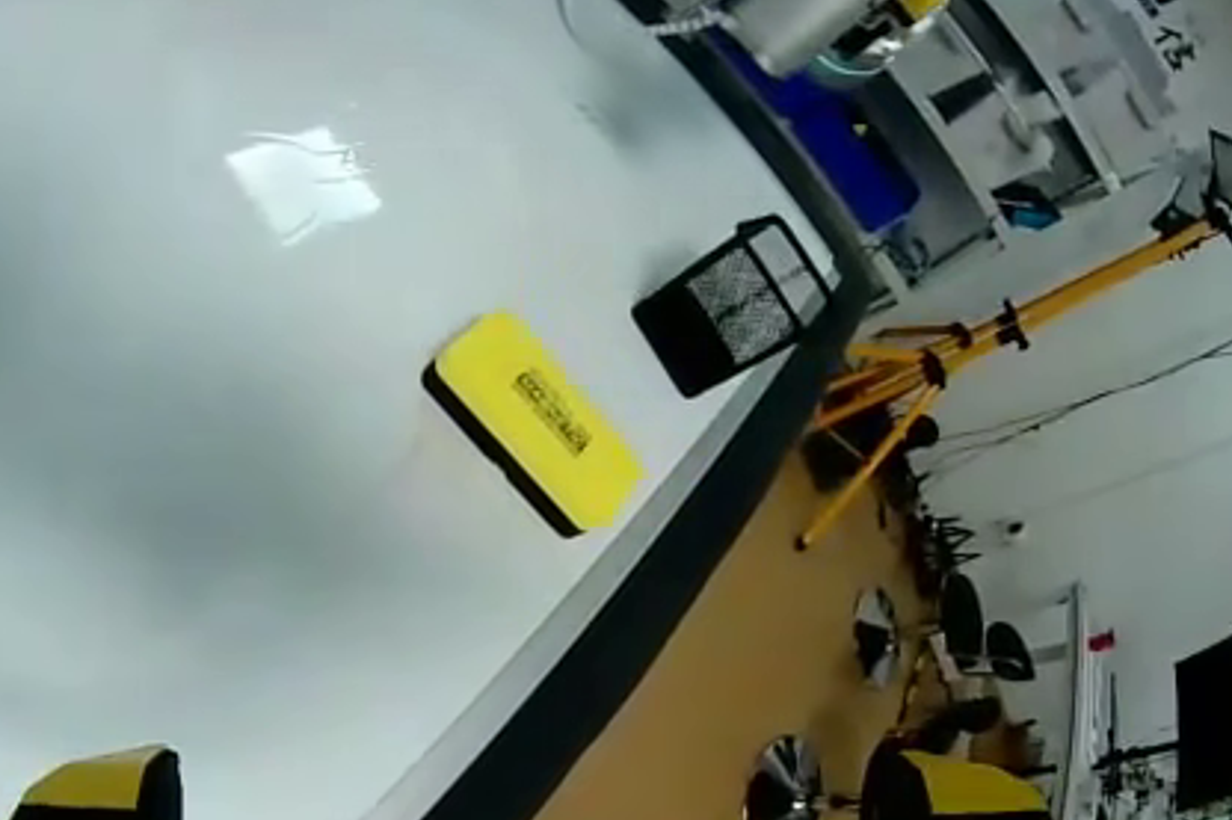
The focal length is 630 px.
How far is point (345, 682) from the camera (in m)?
0.22
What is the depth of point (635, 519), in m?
0.33
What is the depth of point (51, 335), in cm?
19.0
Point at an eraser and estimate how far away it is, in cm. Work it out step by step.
Position in the image: (534, 421)
Endpoints: (458, 333), (618, 520)
Span in the image = sqrt((618 - 458)**2 + (520 - 333)**2) = 246 px
Real span ~ 11.3 cm
Depth = focal length * real span / span in the image = 630 * 11.3 / 246 = 28.9 cm
